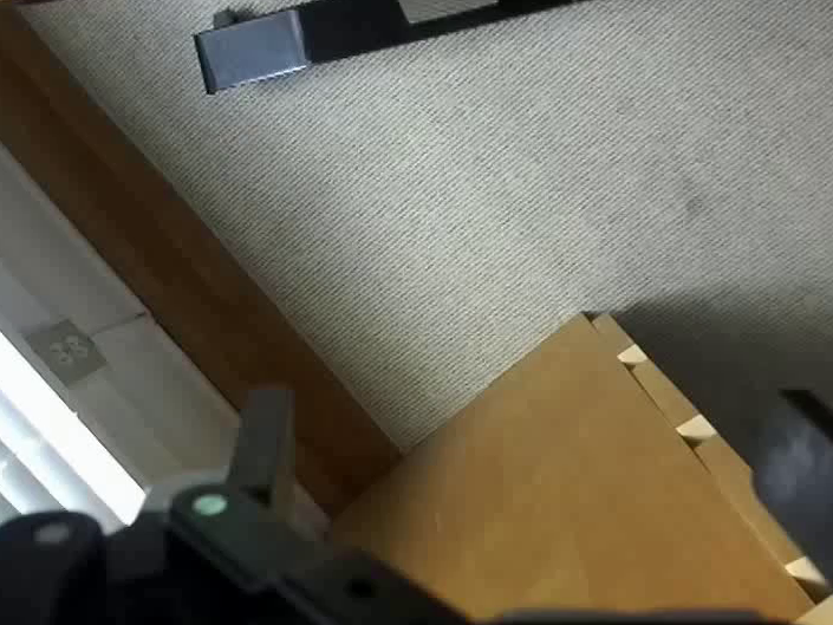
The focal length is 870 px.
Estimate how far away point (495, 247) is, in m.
1.182
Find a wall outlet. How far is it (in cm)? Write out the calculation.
Pixel: (64, 351)
Edge pixels: (44, 325), (86, 376)
Apparent size = √((86 − 44)² + (376 − 325)²) = 66 px
Actual size ≈ 7.4 cm
Depth = focal length × actual size ÷ apparent size = 870 × 7.4 ÷ 66 = 97.5 cm
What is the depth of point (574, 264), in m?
1.173
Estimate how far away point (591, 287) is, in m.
1.177
